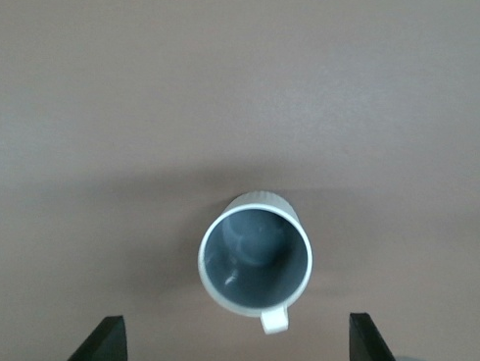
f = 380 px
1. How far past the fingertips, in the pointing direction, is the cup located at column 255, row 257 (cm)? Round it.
20 cm.
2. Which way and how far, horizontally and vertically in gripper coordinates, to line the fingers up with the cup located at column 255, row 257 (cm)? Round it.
Right 1 cm, down 3 cm.
